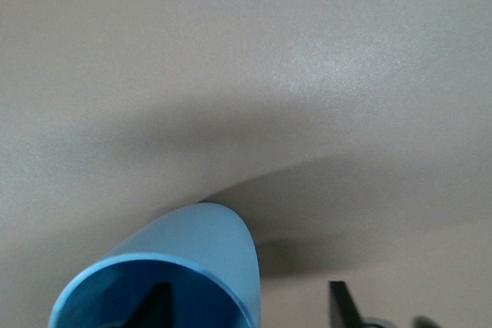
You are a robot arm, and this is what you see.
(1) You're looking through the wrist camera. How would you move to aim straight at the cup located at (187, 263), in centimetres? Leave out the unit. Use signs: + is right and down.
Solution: (-2.1, -2.9)
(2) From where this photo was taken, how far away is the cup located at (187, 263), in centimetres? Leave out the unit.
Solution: 12.5
